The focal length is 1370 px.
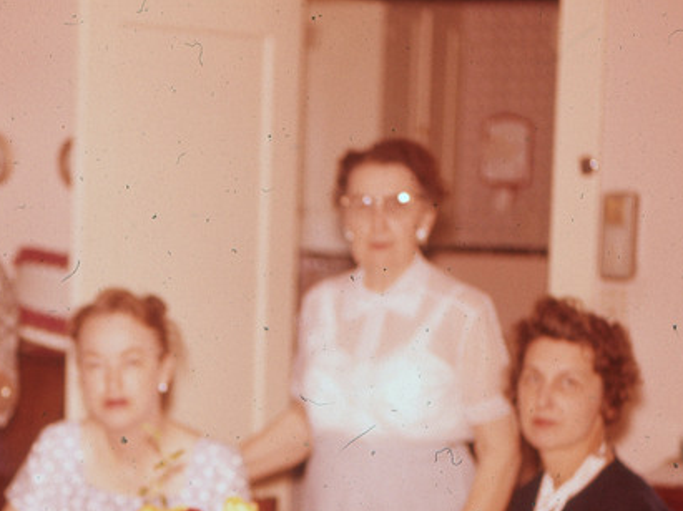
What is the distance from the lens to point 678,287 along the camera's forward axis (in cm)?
389

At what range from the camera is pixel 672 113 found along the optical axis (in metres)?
3.84

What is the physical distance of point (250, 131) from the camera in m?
3.96

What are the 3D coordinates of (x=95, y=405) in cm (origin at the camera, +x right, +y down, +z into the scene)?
(-45, 27, 246)

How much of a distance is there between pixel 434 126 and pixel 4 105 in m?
2.02

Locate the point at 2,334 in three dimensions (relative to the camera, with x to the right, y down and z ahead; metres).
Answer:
(-0.79, 0.18, 3.15)

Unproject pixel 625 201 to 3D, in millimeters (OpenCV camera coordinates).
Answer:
(774, -146, 3856)

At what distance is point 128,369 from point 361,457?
28.8 inches

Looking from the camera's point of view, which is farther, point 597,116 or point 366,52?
point 366,52

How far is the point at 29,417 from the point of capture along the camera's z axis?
13.9ft

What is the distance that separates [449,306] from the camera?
3.02 metres

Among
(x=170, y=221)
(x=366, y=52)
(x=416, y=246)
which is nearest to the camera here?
(x=416, y=246)

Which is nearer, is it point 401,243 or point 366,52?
point 401,243

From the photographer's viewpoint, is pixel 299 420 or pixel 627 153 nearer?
pixel 299 420

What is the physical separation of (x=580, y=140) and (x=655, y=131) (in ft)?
0.71

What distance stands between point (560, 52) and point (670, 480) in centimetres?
118

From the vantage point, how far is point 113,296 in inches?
97.2

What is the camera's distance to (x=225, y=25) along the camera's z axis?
3.87 metres

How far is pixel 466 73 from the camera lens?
5.93 meters

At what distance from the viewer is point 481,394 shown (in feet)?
9.58

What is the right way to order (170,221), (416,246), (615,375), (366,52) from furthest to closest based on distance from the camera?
(366,52) > (170,221) > (416,246) > (615,375)

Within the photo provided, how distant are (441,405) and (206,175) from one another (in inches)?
47.1

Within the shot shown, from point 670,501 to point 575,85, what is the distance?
44.8 inches
